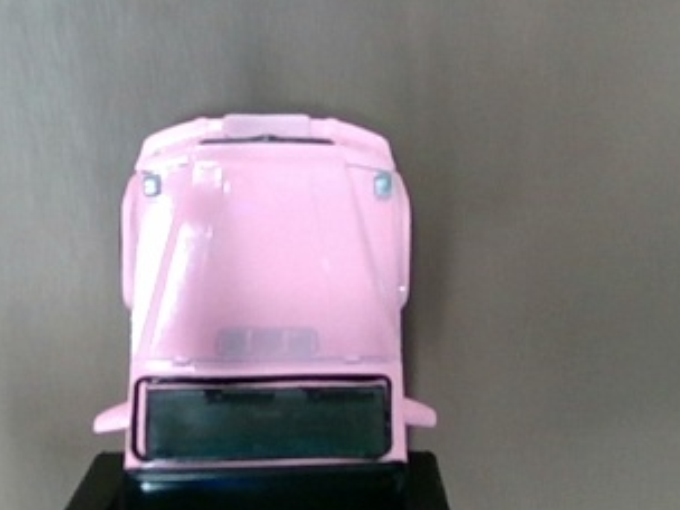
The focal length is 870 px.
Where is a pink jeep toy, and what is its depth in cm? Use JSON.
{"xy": [262, 220], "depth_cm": 14.5}
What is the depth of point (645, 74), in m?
0.175
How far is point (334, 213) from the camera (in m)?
0.146
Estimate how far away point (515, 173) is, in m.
0.175
